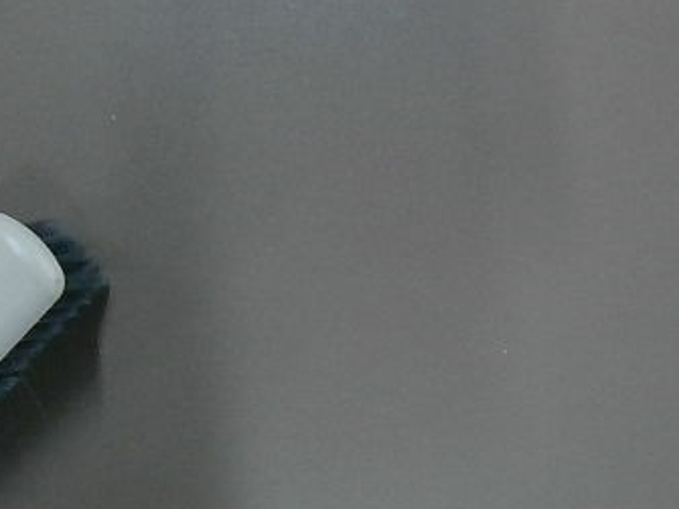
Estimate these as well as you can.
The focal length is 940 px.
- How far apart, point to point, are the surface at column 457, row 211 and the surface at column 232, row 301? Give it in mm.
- Roughly 93mm.
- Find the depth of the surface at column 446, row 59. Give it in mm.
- The depth is 367mm.
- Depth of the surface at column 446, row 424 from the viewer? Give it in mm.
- About 357mm from the camera.
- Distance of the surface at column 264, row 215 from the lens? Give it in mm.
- 363mm, roughly.
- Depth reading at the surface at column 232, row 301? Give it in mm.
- The camera is 361mm from the surface at column 232, row 301.
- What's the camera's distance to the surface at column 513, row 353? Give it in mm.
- Roughly 359mm from the viewpoint.
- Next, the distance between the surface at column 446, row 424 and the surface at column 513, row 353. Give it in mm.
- Just about 38mm.
